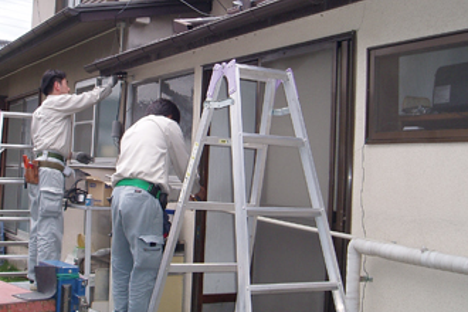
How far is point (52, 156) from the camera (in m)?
6.082
